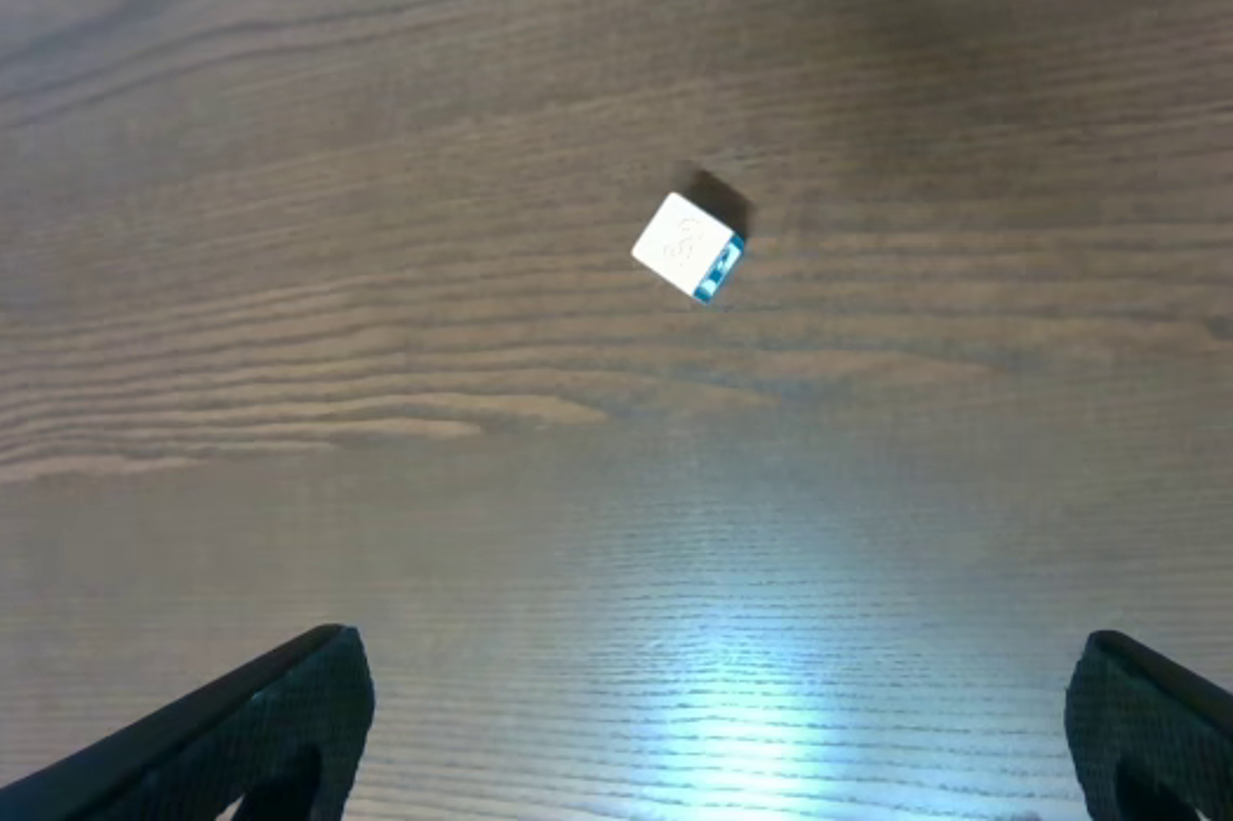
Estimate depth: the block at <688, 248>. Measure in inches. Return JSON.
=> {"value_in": 11.7}
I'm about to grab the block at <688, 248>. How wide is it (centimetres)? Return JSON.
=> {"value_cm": 3.7}
